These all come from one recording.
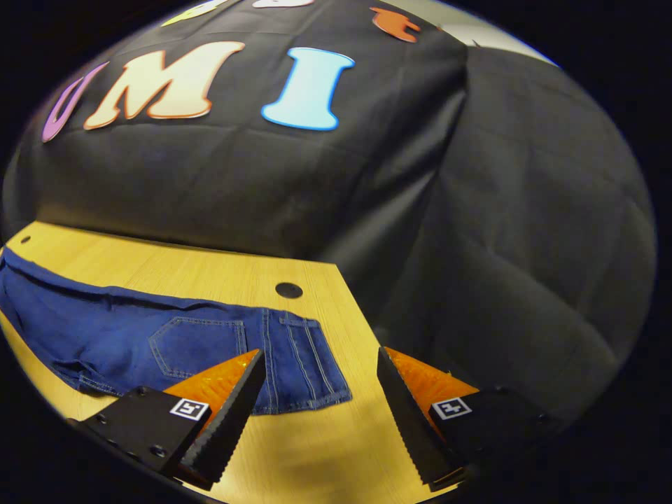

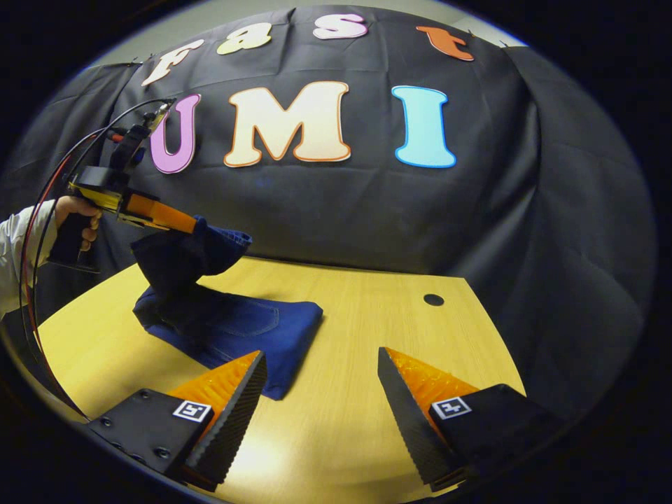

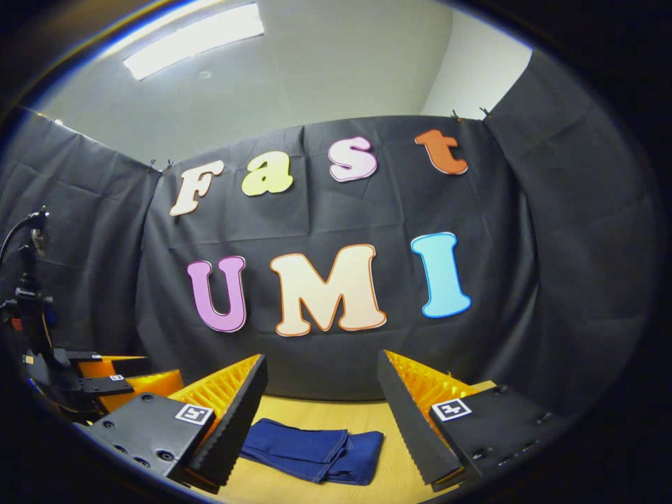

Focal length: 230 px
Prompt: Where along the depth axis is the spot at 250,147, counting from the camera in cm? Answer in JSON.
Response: {"result_cm": 100.5}

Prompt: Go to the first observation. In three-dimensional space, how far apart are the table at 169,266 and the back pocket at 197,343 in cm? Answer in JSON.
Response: {"result_cm": 26.5}

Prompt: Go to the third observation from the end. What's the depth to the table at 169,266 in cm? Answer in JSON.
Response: {"result_cm": 37.7}

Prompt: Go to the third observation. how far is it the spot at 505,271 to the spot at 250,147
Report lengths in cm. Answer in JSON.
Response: {"result_cm": 132.4}

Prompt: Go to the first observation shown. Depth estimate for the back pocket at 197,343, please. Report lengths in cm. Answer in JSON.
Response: {"result_cm": 21.2}

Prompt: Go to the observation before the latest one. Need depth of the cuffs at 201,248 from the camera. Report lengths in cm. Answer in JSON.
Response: {"result_cm": 34.9}

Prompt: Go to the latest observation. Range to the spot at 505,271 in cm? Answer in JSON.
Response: {"result_cm": 61.3}

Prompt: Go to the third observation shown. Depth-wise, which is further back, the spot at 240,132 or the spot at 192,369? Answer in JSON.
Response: {"result": "spot at 240,132"}

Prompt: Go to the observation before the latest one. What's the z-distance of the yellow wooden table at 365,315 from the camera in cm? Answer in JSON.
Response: {"result_cm": 46.5}

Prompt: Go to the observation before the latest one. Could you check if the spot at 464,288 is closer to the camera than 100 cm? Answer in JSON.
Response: {"result": true}

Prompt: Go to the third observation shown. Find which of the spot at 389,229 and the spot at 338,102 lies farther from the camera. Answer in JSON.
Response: {"result": "spot at 338,102"}

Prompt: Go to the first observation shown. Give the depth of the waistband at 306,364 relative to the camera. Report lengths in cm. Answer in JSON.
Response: {"result_cm": 23.1}

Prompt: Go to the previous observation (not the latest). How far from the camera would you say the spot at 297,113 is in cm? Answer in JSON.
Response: {"result_cm": 49.8}

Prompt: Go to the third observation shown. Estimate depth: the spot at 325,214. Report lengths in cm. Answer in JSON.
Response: {"result_cm": 79.6}

